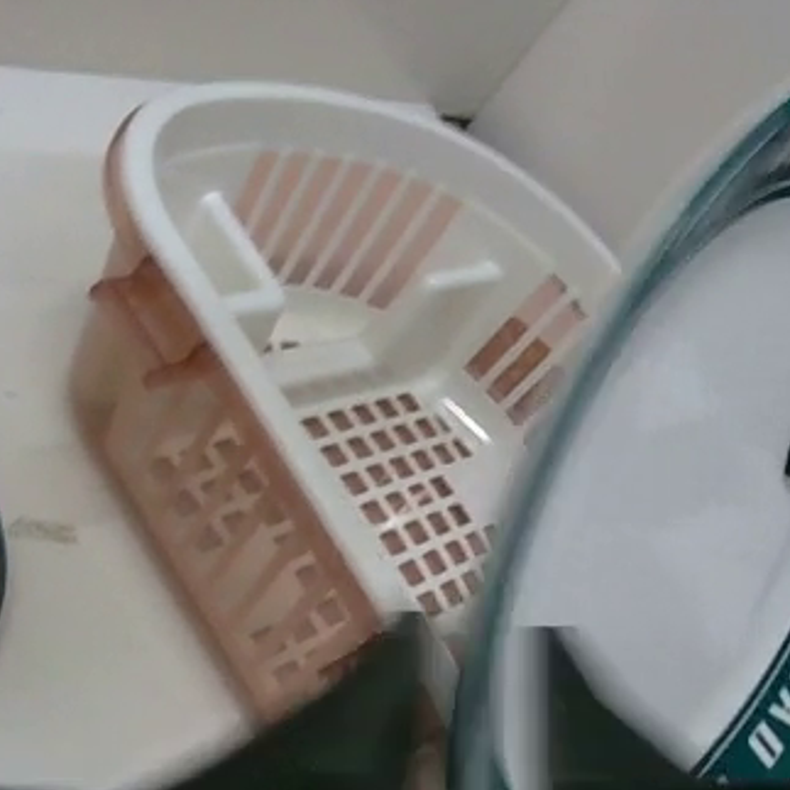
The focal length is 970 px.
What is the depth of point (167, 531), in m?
0.468
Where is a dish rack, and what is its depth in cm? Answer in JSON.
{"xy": [343, 309], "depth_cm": 63.2}
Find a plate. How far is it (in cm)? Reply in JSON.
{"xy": [717, 585], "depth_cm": 23.3}
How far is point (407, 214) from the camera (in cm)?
59.3
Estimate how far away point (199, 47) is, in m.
0.681
